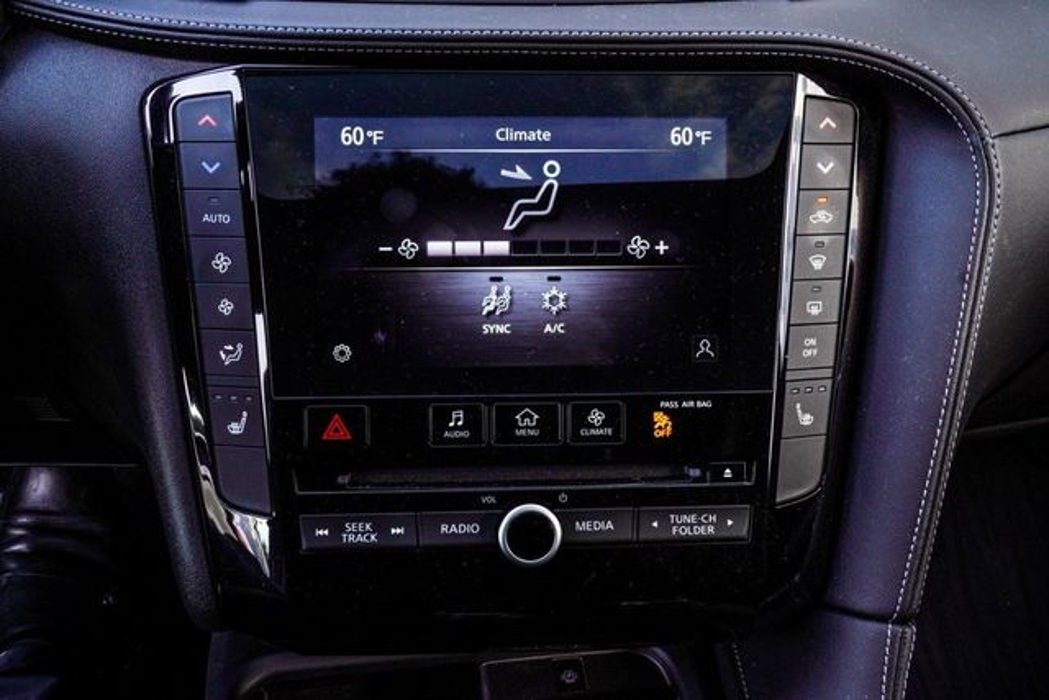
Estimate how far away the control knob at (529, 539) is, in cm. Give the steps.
Endpoints: (496, 535), (562, 535)
Actual size ≈ 2.5 cm
Apparent size = 562 − 496 = 66 px
Focal length ≈ 1050 px
Distance = focal length × actual size / apparent size = 1050 × 2.5 / 66 = 39.8 cm
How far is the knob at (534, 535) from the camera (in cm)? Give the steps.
Endpoints: (496, 535), (562, 535)
Actual size ≈ 2.5 cm
Apparent size = 562 − 496 = 66 px
Distance = focal length × actual size / apparent size = 1050 × 2.5 / 66 = 39.8 cm
